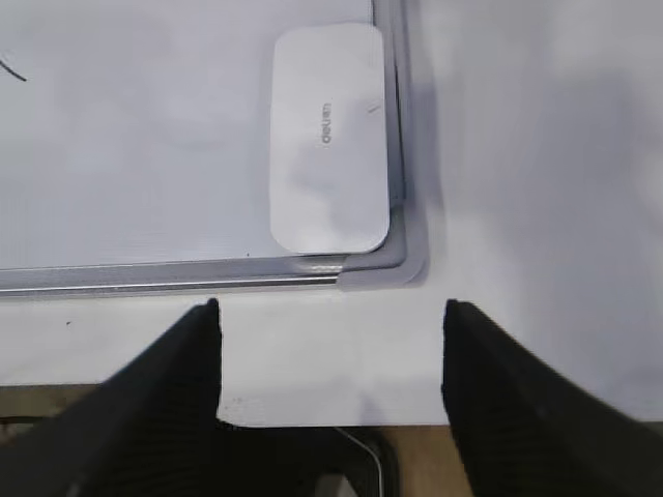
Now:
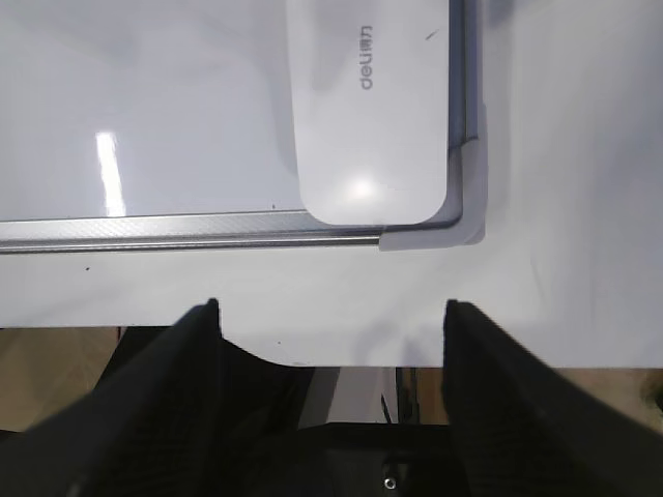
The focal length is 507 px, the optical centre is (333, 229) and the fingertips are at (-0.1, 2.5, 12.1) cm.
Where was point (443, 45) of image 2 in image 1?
[382, 120]
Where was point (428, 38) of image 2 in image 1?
[370, 112]
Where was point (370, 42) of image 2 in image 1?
[329, 112]
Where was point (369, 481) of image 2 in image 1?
out of view
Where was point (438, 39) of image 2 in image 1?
[378, 115]
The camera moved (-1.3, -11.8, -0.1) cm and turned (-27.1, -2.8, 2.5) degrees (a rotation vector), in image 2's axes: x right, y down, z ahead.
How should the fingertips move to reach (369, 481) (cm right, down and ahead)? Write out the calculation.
In image 1: out of view, so can't triangulate
Depth by eye ≈ 29.4 cm
Right of the camera = (x - centre x) * depth / focal length = (369 - 333) * 29.4 / 507 = 2.1 cm
Down from the camera = (y - centre y) * depth / focal length = (481 - 229) * 29.4 / 507 = 14.6 cm
Offset = (right, down, depth) - fingertips = (2.1, 14.6, 29.4) - (-0.1, 2.5, 12.1) = (2.2, 12.1, 17.3) cm
Is that point where the fingertips would close? no
